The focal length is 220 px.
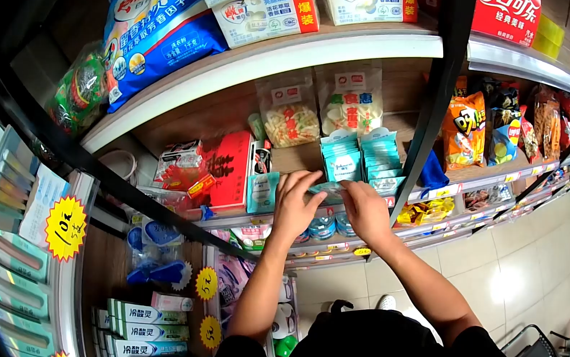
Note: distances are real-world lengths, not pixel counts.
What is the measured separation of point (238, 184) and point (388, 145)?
422 millimetres

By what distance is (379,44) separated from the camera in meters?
0.192

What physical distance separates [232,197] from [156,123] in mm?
405

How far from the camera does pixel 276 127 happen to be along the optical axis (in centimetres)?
63.2

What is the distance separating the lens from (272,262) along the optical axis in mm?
397

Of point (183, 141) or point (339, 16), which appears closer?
point (339, 16)

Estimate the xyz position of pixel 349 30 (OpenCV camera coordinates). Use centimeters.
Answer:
(6.6, -16.4, 19.6)

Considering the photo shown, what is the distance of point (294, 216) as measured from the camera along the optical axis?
0.412m

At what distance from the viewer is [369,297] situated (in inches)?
53.08

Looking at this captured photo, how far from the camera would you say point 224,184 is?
64.8 centimetres

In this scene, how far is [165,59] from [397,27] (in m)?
0.292

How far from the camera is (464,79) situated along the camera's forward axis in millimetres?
448

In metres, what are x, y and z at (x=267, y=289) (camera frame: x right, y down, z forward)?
(-0.038, 0.215, 0.391)

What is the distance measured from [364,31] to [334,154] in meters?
0.346

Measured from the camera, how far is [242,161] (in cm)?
67.5

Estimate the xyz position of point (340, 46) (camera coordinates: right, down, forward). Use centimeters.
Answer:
(5.6, -14.3, 20.1)

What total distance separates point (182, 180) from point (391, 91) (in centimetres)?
73.3

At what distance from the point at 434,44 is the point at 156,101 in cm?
35.6

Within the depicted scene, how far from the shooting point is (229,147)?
722mm
